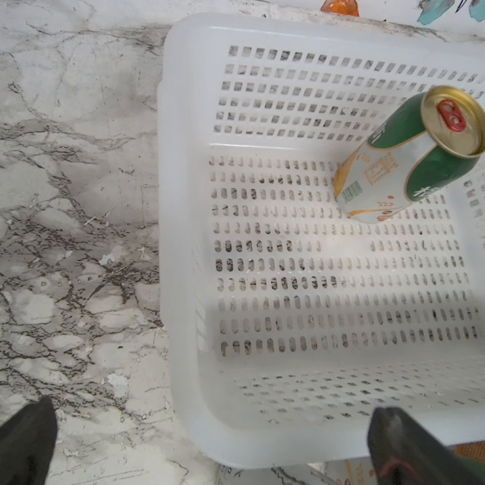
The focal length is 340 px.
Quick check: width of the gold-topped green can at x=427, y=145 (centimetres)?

Roughly 6.1 cm.

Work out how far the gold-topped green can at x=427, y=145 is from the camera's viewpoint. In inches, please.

Depth: 8.9 in.

